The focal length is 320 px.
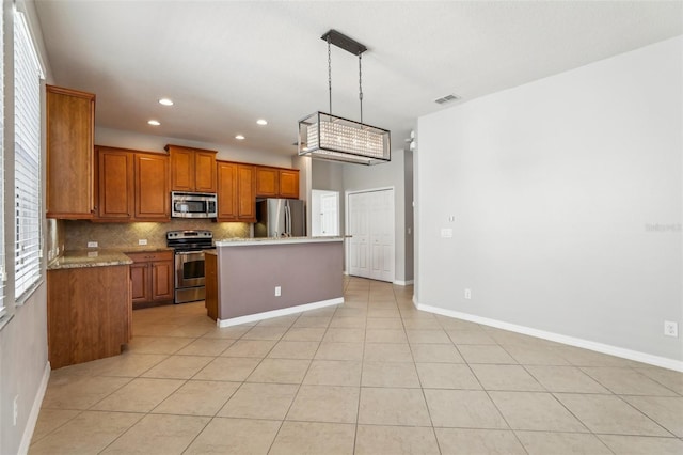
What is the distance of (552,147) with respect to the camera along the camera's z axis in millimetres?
3328

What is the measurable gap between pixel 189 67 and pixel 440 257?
3666 mm

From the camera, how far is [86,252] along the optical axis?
13.7 feet

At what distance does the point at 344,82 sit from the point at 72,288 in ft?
10.7

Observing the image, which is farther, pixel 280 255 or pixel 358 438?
pixel 280 255

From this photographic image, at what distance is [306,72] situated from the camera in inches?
126

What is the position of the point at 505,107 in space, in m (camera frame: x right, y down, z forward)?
(1.89, -1.39, 3.67)

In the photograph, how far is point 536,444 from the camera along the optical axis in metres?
1.78

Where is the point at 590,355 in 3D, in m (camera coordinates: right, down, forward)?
(2.34, 1.20, 2.98)

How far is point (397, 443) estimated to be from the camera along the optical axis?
1793mm

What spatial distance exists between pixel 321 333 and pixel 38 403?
2.32 m

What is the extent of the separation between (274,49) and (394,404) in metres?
2.99

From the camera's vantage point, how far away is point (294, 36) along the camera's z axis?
259 cm

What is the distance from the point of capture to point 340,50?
2.80m

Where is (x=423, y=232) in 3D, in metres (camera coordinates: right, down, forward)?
(1.16, 0.07, 4.54)

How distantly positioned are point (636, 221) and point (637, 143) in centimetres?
70

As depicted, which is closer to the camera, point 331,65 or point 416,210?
point 331,65

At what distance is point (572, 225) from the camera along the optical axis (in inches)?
127

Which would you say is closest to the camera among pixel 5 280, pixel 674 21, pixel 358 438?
pixel 5 280

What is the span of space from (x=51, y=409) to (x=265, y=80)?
325cm

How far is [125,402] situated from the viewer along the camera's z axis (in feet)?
7.32

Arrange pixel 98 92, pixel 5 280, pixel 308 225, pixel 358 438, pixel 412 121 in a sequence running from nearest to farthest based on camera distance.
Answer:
pixel 5 280 < pixel 358 438 < pixel 98 92 < pixel 412 121 < pixel 308 225

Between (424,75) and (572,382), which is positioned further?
(424,75)
